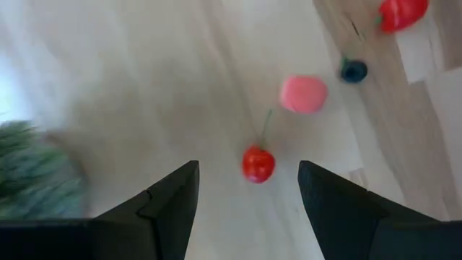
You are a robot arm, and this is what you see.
After turning this image 90 degrees to the left, is the dark blue berry in the bottom or top half?
Answer:
Top
Splitting the image down the middle, would the left piece hold less or more of the dark blue berry than the right piece?
Answer:
Less
